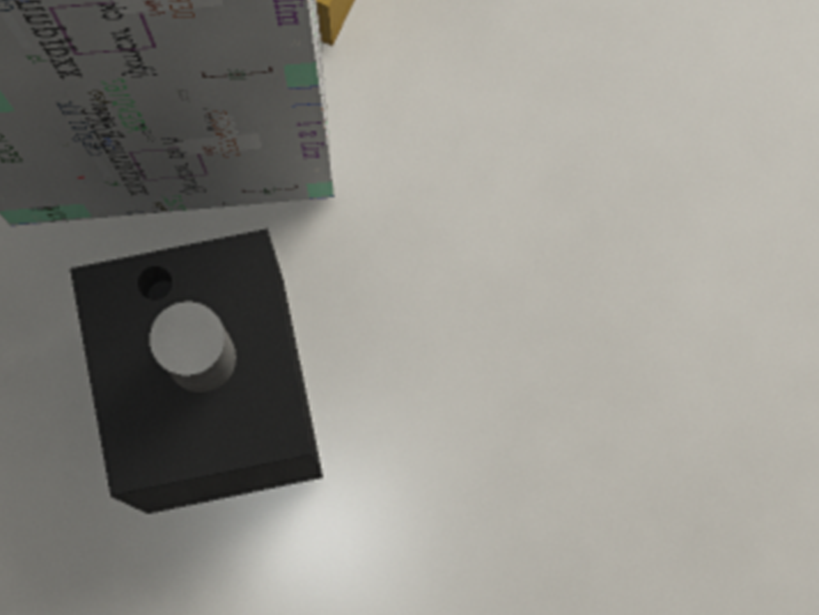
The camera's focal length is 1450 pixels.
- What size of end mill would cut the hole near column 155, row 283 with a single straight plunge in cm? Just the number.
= 1.2
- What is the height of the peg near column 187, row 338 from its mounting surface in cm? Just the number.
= 3.5
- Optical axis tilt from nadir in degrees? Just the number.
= 13
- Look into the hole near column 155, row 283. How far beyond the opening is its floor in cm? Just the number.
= 2.2
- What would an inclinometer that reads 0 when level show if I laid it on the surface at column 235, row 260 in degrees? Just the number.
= 0
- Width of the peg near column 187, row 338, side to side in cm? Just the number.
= 2.4
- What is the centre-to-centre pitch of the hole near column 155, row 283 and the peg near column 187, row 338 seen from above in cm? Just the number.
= 3.1
